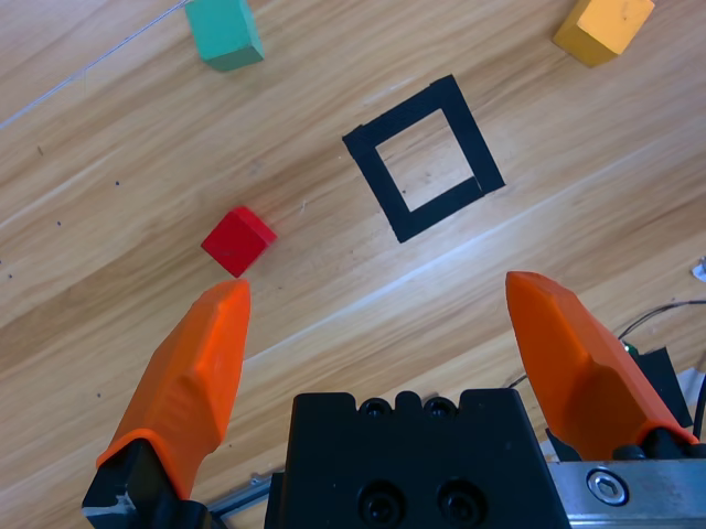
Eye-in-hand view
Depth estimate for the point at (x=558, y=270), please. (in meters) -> 0.382 meters
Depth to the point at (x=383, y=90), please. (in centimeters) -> 35.3 centimeters
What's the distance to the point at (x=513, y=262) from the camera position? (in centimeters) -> 38.1 centimeters
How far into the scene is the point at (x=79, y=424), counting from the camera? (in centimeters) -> 42.5 centimeters
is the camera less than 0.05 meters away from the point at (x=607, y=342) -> no
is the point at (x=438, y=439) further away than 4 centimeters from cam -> yes
